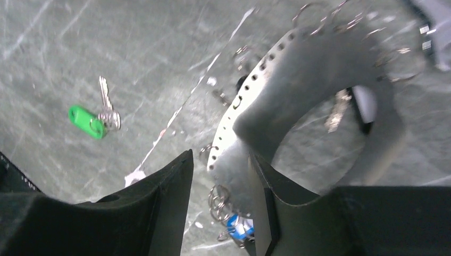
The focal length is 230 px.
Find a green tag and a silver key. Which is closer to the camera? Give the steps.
Green tag: at (83, 119), depth: about 23.7 cm
Silver key: at (343, 97), depth: about 16.8 cm
Comparison: 16.8 < 23.7
Closer: silver key
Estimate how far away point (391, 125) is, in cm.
16.3
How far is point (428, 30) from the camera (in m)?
0.143
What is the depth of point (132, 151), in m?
0.234
